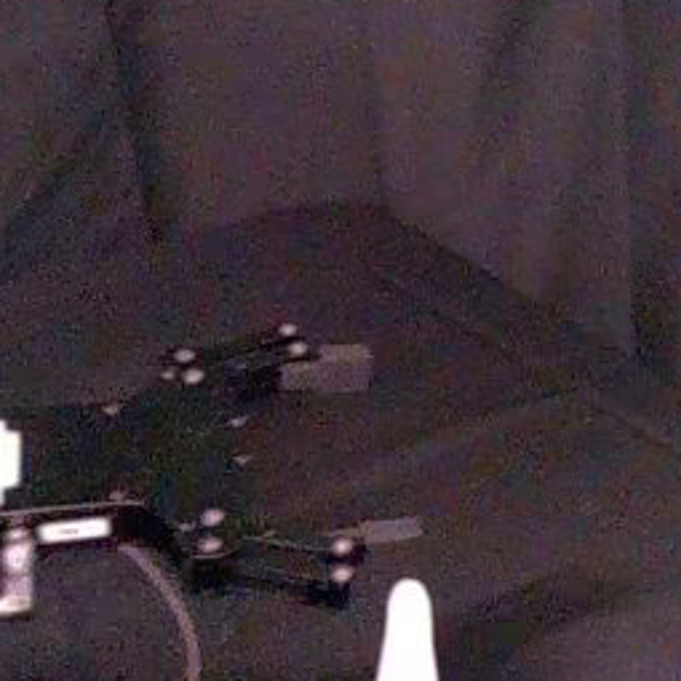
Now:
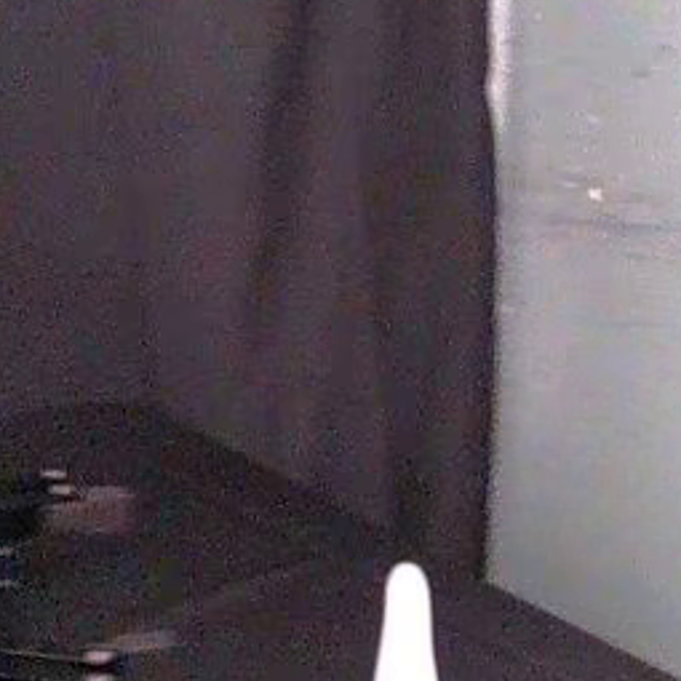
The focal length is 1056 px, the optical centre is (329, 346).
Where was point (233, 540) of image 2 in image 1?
[471, 367]
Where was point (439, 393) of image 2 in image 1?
out of view
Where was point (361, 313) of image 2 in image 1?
[611, 102]
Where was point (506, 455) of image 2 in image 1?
out of view
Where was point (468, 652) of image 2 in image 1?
out of view
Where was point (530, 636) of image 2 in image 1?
out of view
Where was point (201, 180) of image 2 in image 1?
out of view
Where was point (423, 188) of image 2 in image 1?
out of view
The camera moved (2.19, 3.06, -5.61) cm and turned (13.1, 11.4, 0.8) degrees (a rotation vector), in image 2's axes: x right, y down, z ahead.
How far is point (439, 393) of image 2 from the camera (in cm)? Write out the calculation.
Same point in image 1: out of view, so can't triangulate
Depth by eye ≈ 95.6 cm
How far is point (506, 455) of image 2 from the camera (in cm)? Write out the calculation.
Same point in image 1: out of view, so can't triangulate
Depth by eye ≈ 99.7 cm
